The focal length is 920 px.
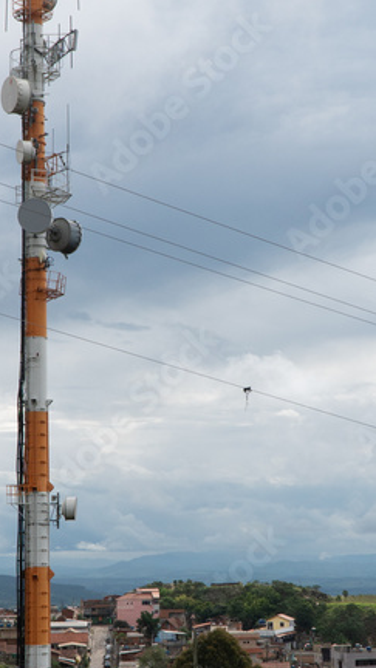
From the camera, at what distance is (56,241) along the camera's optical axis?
94.1 feet

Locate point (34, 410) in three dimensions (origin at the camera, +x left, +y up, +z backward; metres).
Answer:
(4.73, -2.42, -28.27)

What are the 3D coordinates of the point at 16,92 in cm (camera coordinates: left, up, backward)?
(538, 747, -2965)

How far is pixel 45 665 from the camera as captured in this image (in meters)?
28.1

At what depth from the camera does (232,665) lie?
48.7m

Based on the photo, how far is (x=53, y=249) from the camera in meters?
29.1

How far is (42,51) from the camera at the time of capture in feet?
101

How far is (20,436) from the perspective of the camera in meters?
28.3

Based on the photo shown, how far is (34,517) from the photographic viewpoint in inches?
1096

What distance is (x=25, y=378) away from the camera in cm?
2838

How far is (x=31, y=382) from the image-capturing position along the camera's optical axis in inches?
1115
